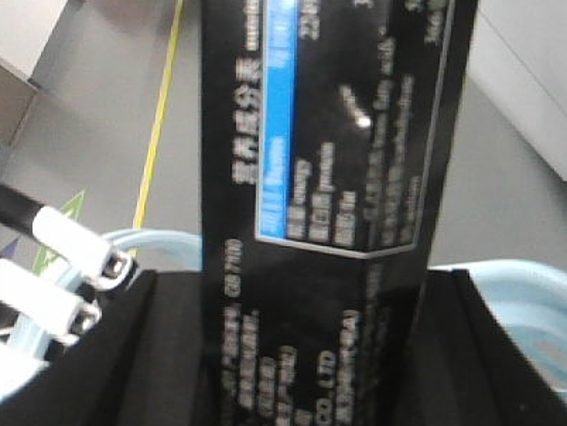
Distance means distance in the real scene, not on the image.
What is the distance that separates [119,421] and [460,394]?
39mm

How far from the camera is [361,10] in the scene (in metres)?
0.068

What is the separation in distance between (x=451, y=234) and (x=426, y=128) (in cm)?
162.7

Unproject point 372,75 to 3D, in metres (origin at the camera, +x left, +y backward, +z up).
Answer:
(-0.009, -0.071, 0.014)

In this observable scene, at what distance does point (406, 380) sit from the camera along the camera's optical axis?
0.094 m

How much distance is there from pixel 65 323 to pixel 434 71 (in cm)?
24.1

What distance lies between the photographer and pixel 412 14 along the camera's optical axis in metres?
0.069

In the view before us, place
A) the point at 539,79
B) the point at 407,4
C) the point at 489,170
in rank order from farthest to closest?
the point at 489,170 > the point at 539,79 > the point at 407,4

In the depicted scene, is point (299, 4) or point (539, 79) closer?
point (299, 4)

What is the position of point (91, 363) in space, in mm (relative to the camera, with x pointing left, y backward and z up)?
(23, -87, -18)

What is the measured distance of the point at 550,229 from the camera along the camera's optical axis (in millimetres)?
1399

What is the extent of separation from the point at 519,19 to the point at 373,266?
955 mm

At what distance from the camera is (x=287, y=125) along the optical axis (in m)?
0.073

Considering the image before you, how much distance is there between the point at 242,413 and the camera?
9.8cm

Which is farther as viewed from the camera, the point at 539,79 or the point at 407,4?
the point at 539,79

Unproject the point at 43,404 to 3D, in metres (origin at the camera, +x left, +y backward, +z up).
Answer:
(0.026, -0.079, -0.020)

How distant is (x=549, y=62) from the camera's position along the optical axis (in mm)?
976

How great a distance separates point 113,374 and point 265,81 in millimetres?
39

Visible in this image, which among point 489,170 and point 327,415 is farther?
point 489,170

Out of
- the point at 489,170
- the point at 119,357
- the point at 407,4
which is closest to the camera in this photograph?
the point at 407,4

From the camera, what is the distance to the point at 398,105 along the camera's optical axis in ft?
0.238

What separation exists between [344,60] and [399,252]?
2.5 cm

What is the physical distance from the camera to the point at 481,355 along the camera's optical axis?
3.53 inches
